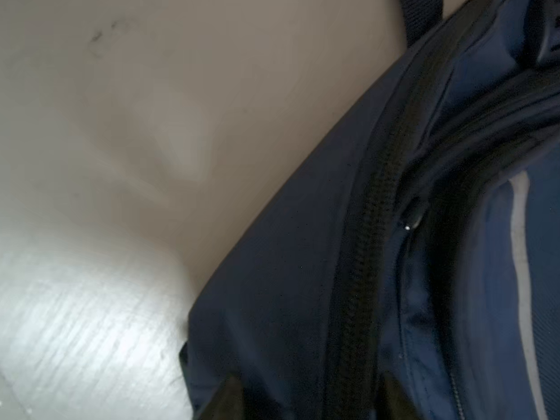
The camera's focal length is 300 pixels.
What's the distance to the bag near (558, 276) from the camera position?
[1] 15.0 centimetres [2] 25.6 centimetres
[1]
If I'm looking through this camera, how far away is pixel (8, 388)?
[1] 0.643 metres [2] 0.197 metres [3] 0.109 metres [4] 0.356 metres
[3]
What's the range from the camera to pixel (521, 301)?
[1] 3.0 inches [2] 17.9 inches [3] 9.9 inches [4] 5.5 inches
[4]
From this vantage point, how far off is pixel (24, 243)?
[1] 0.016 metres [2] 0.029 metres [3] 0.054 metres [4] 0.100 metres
[4]
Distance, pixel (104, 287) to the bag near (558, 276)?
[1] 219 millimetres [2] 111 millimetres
[1]
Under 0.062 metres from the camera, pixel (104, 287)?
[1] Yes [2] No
[2]
